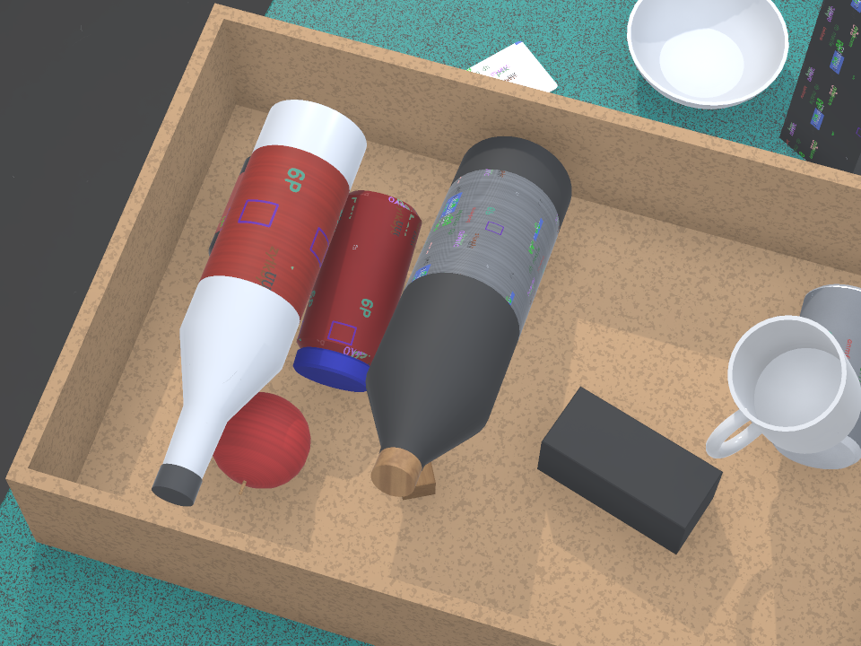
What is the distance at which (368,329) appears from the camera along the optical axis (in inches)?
55.55

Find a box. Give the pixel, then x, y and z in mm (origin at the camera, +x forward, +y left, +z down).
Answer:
(628, 469), at (1374, -138, 102)

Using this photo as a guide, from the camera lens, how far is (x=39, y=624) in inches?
54.23

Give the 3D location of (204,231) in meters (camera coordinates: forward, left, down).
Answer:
(1.514, 0.174, -0.070)

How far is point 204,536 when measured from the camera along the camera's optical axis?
1.280 metres

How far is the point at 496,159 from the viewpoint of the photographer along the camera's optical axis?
144.1 centimetres

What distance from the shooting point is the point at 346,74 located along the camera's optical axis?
1.478m

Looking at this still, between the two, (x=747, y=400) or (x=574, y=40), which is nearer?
(x=747, y=400)

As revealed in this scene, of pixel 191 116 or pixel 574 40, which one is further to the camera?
pixel 574 40

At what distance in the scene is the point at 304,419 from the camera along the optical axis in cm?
139.3

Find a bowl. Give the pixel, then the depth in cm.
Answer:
(708, 48), 159.5 cm

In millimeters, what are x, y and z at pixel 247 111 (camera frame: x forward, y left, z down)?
(1563, 146, -168)

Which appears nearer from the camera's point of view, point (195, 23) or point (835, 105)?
point (835, 105)

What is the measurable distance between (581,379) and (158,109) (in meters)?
1.342

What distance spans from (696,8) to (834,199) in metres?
0.255

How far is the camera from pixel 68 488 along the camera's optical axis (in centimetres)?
129.4

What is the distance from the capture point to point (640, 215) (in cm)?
152.5

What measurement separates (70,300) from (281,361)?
4.058 ft

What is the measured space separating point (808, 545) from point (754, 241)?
0.804 feet
